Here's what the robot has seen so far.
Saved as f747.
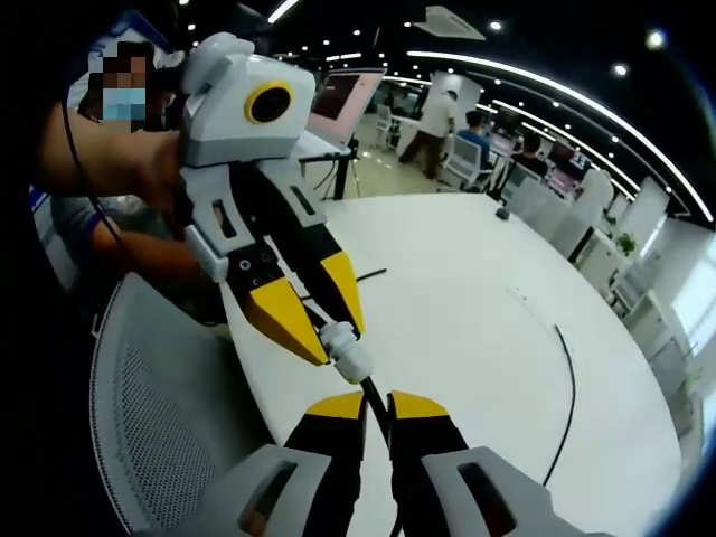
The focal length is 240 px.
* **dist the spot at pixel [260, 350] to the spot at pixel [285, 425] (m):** 0.11
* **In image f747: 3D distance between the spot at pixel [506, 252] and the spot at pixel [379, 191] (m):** 2.18
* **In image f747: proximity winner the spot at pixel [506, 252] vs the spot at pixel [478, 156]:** spot at pixel [506, 252]
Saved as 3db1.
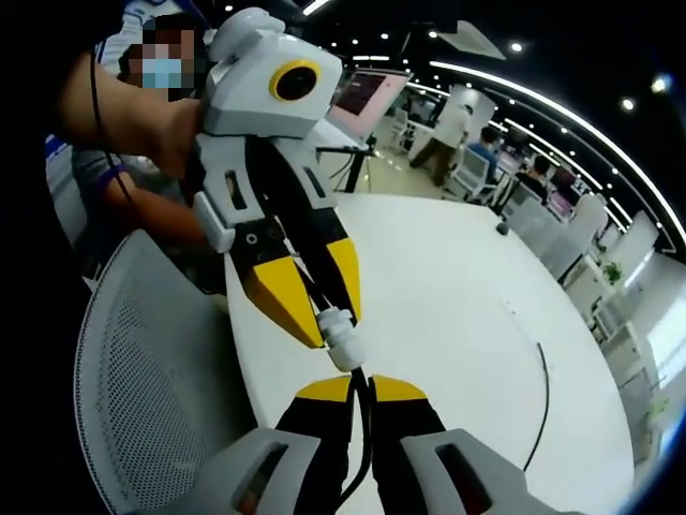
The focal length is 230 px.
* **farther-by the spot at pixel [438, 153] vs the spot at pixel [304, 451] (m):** 3.06
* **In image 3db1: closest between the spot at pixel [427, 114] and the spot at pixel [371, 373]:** spot at pixel [371, 373]
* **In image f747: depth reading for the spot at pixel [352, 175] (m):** 2.83
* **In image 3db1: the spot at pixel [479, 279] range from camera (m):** 0.53
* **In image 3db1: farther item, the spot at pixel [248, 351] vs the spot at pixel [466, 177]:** spot at pixel [466, 177]
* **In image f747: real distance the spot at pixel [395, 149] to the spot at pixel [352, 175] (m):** 1.80
